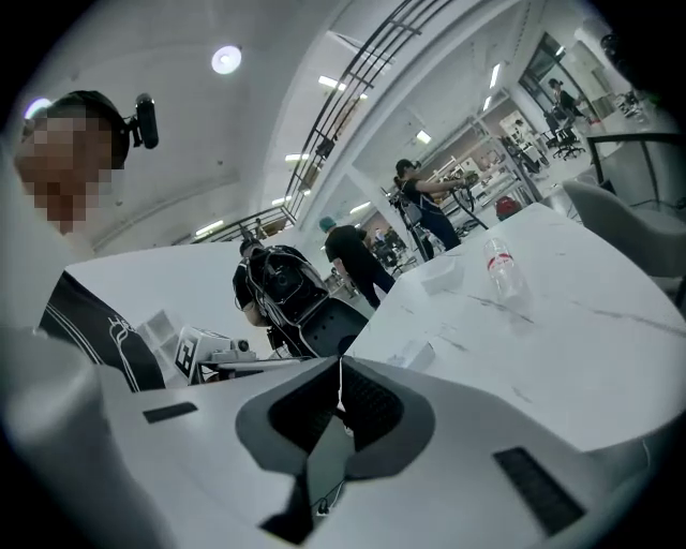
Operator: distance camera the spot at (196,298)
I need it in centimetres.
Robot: Approx. 159.3 centimetres
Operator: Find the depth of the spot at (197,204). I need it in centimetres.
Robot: Approx. 420.5 centimetres
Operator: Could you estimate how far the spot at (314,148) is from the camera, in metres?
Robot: Approx. 3.241 metres
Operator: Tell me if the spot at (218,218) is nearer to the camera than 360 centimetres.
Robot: No
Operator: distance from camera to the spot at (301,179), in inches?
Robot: Approx. 151.0 inches
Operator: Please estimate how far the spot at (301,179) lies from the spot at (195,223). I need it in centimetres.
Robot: Approx. 459.6 centimetres
